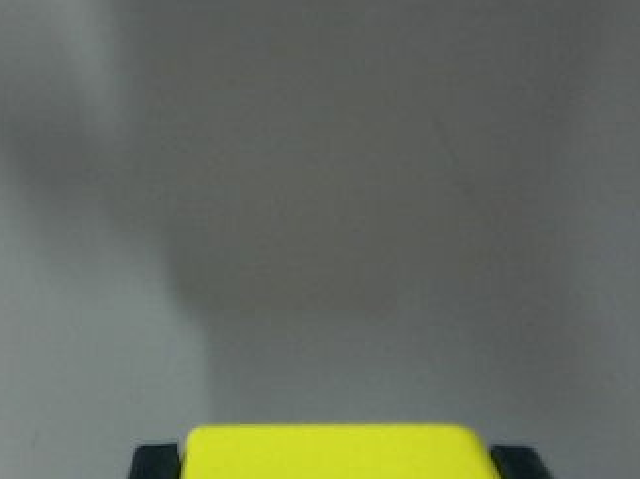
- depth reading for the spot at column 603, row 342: 0.225 meters
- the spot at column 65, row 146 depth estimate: 0.206 meters
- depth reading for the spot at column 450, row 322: 0.223 meters
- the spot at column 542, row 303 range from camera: 0.221 meters
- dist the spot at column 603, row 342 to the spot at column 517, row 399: 0.025 meters
